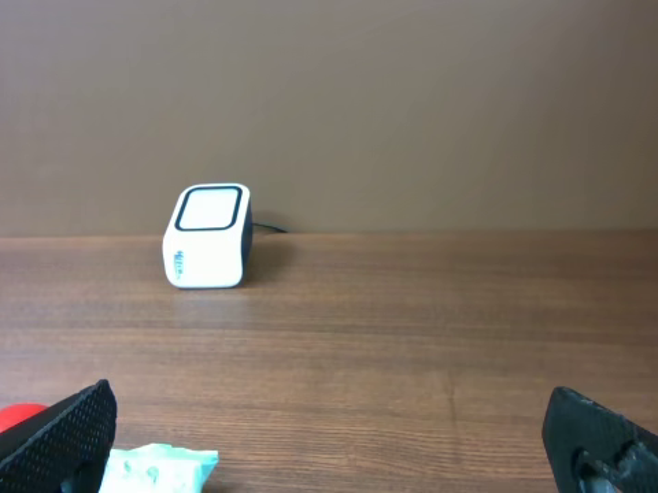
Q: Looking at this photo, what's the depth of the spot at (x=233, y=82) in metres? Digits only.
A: 0.555
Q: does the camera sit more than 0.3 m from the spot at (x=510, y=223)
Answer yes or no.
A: yes
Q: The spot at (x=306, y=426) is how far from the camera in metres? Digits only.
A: 0.324
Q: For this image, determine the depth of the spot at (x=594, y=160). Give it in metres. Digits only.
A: 0.563
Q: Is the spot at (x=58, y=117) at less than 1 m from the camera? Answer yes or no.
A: yes
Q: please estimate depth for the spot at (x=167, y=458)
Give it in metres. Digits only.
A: 0.269
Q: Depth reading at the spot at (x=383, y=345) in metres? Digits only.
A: 0.403
